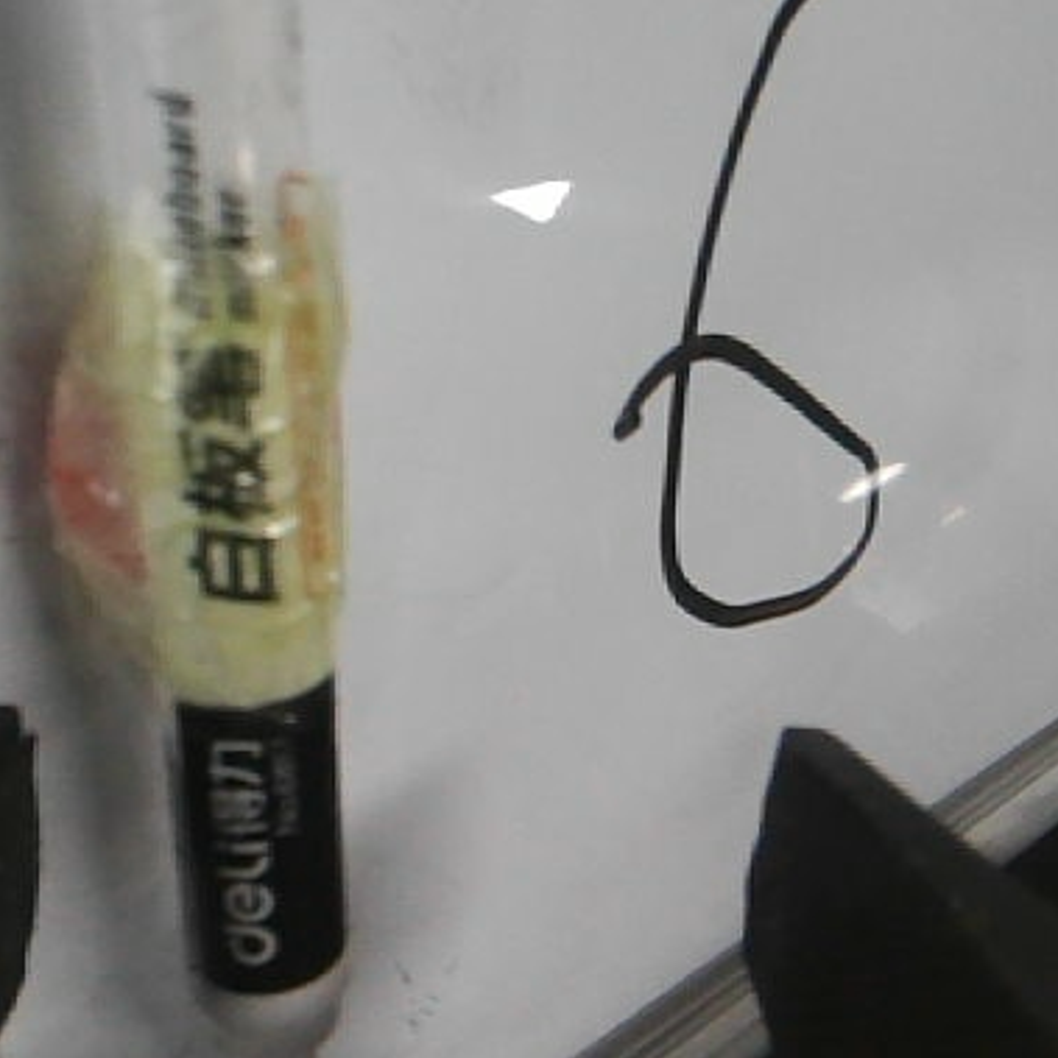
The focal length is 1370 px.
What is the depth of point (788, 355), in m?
0.19
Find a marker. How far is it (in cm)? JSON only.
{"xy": [194, 439], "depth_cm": 10.6}
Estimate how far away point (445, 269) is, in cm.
14.6
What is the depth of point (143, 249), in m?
0.10
